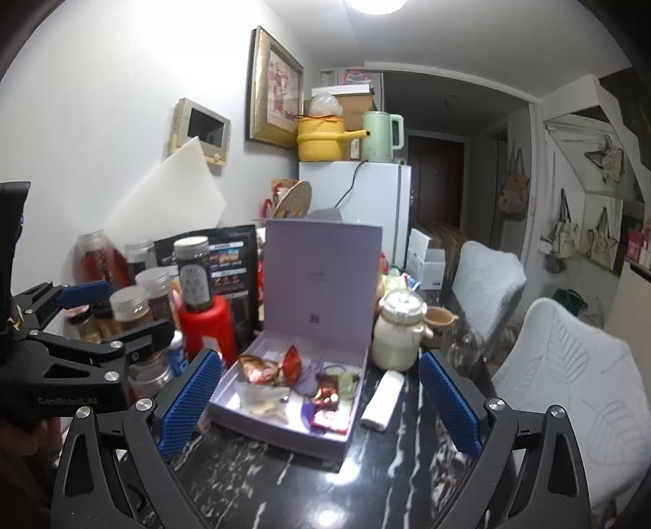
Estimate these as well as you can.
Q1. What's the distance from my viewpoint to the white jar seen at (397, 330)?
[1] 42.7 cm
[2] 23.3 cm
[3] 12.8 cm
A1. [1] 42.7 cm

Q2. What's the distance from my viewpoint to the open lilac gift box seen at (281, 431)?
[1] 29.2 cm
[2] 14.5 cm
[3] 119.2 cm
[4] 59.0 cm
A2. [1] 29.2 cm

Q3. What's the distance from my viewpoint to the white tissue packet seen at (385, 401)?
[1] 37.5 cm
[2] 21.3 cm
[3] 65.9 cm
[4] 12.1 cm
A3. [1] 37.5 cm

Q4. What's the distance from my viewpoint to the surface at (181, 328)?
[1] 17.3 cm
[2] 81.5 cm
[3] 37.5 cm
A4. [3] 37.5 cm

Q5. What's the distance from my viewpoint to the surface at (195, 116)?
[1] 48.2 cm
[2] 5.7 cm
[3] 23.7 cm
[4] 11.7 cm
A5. [1] 48.2 cm

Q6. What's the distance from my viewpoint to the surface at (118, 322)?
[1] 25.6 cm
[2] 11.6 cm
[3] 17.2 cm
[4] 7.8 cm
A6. [1] 25.6 cm

